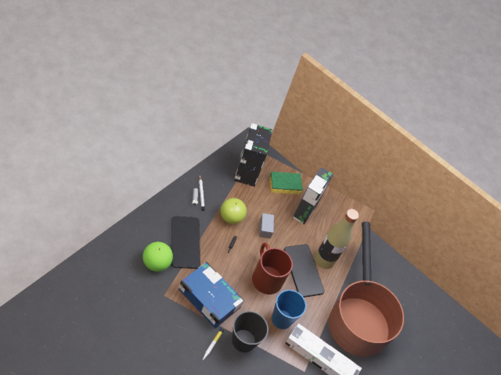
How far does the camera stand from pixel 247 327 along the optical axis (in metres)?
1.703

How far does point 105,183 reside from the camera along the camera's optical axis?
9.801 ft

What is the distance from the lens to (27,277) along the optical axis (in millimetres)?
2660

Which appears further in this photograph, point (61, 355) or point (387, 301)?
point (387, 301)

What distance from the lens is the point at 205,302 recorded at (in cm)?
168.3

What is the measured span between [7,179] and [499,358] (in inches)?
80.97

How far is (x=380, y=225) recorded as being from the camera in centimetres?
225.4

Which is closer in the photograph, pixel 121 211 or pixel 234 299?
pixel 234 299

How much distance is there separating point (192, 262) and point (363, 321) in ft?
1.553

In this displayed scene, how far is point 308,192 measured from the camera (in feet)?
6.035

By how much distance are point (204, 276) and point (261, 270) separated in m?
0.143

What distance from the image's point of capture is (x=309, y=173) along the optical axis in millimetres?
2354

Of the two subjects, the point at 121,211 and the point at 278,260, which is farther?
the point at 121,211

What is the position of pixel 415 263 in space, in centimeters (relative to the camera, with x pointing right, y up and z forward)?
(53.8, -24.9, 224.2)

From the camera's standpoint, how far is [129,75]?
11.108 ft

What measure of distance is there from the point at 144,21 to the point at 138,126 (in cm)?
72.5

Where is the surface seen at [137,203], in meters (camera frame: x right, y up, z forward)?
(-0.489, -0.069, 2.966)
